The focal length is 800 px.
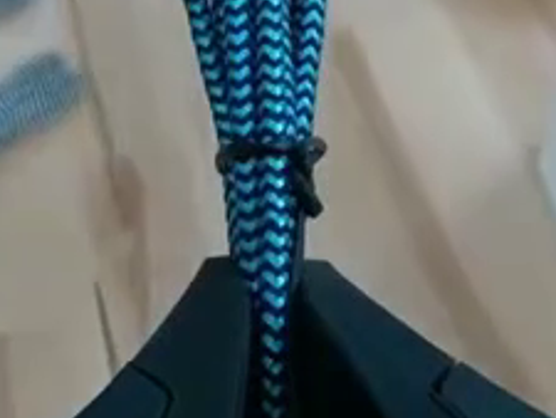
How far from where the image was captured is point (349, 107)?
1.120 ft

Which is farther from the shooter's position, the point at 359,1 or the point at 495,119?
the point at 359,1

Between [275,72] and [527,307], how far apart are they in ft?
0.700

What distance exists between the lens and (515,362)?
0.285 metres

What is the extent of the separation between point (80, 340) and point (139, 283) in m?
0.029

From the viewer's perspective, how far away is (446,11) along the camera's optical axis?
0.376 m

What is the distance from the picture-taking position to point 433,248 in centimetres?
30.7

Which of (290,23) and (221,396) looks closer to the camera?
(221,396)

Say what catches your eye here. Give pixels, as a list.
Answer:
- bundled blue braided USB cable (255, 1)

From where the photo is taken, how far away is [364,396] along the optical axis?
0.239 ft

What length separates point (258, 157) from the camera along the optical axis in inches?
4.23

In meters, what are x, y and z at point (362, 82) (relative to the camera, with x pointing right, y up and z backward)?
(0.035, 0.055, -0.350)

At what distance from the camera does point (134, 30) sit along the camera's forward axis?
35.8 cm

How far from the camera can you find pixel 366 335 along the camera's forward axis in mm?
83

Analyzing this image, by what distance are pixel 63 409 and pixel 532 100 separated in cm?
22.8

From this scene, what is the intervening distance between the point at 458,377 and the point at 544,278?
9.56 inches

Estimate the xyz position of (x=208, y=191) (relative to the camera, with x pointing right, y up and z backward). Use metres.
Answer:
(-0.028, 0.007, -0.314)
